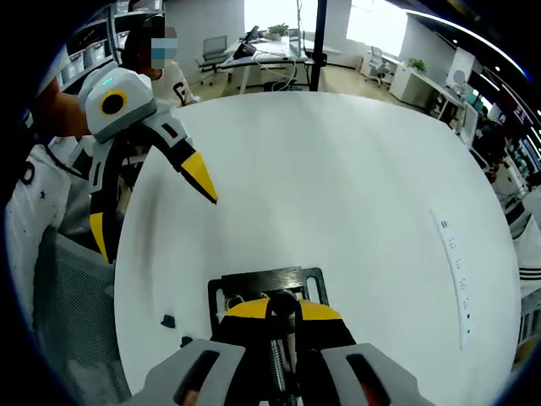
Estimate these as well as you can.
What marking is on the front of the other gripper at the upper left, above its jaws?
An orange ring with a dark center
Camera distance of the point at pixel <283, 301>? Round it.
0.12 metres
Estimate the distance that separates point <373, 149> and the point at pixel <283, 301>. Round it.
0.35 metres
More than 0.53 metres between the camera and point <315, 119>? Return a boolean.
false
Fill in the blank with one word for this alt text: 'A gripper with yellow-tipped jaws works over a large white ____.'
Table
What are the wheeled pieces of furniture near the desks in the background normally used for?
Sitting on
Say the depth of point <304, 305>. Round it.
0.10 metres
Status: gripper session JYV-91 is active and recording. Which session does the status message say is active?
The active session is JYV-91.
